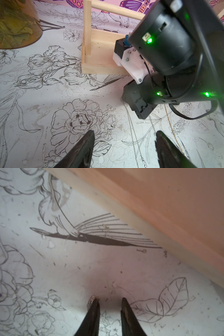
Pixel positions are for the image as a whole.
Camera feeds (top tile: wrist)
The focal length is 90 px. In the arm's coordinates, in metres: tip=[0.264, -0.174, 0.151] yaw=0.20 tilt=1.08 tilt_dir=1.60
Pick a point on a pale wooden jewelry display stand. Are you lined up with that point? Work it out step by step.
Pale wooden jewelry display stand: pixel (100, 58)
Spot straight below the gripper: (105, 142)
Offset right in the picture ≈ -0.045 m
Offset up in the picture ≈ 0.226 m
Picture right, in the arm's axes = (cos(yaw), sin(yaw)) = (cos(0.20), sin(0.20)) = (0.980, 0.199)
Picture up, in the arm's axes = (-sin(yaw), cos(yaw)) = (-0.199, 0.980)
Move = offset right × picture right + offset up × picture up = -0.045 × (0.980, 0.199) + 0.226 × (-0.199, 0.980) = (-0.089, 0.213) m
Target = tip + move = (0.264, -0.174) + (-0.089, 0.213) = (0.175, 0.039) m
Distance to move = √((-0.089)² + 0.213²) = 0.231 m
Lined up (within 0.02 m)? 0.231 ≥ 0.02, so no
